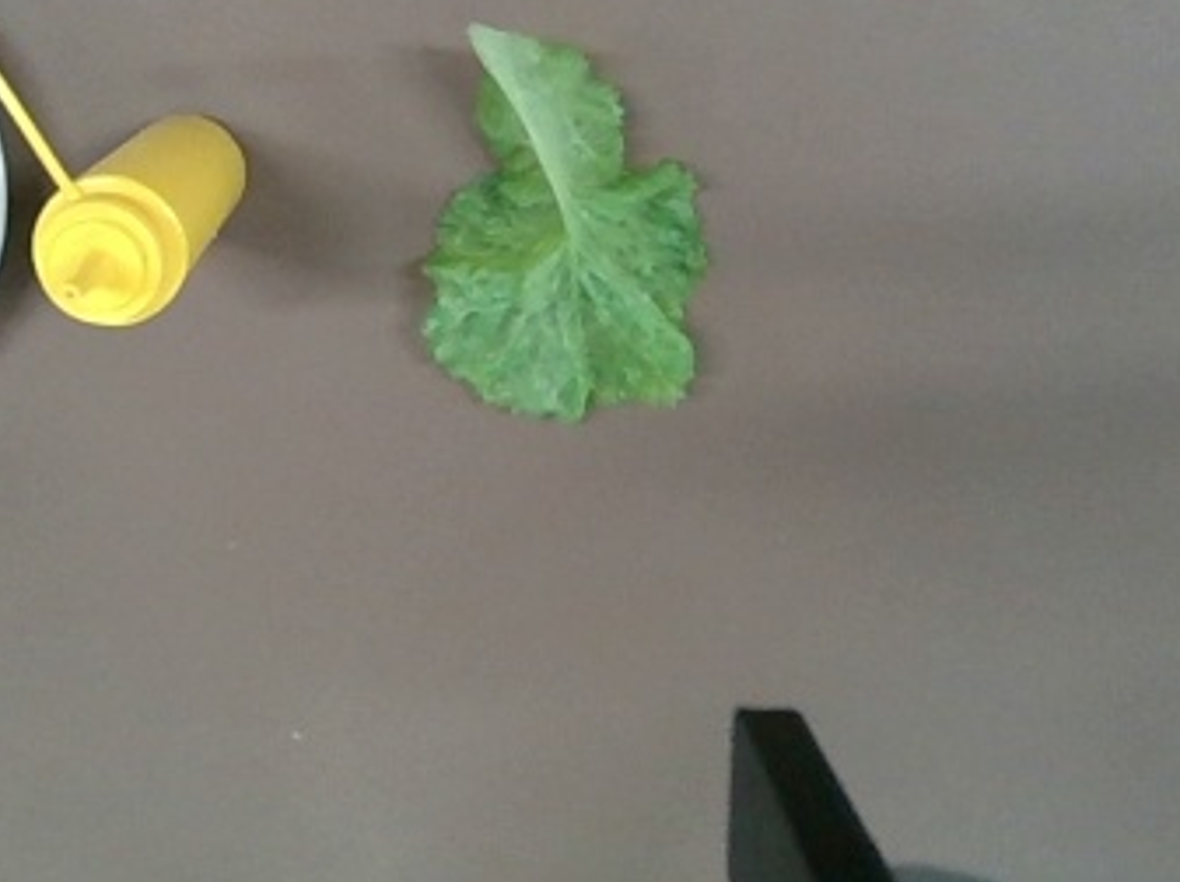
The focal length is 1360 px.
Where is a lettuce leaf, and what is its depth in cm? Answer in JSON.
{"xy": [572, 257], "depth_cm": 53.2}
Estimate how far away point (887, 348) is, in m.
0.56
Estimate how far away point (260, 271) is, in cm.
55.7
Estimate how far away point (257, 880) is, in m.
0.62
